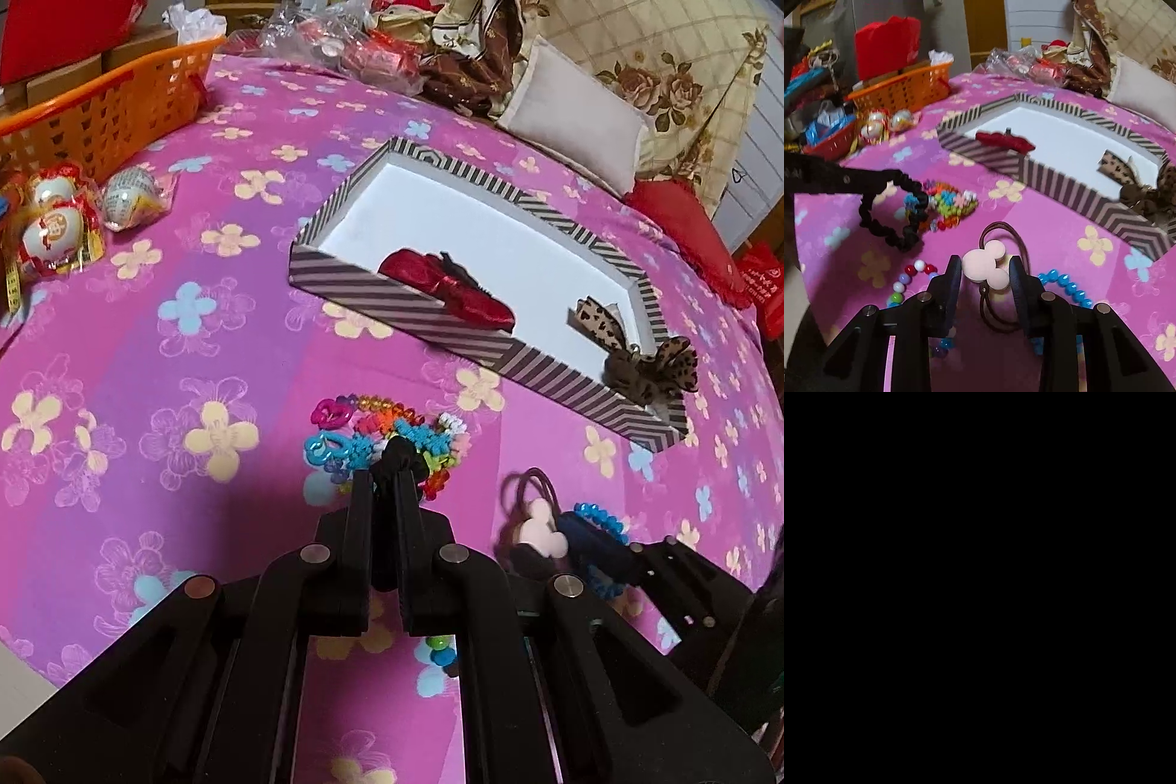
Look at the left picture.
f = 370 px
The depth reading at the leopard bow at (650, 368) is 0.271 m.
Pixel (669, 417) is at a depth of 0.255 m.
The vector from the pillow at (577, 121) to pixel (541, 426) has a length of 0.897 m.
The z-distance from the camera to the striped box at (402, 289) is 0.206 m.
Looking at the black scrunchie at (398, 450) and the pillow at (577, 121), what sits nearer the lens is the black scrunchie.
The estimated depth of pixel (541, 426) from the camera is 0.235 m.
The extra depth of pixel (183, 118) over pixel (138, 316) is 0.114 m.
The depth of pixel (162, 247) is 0.218 m.
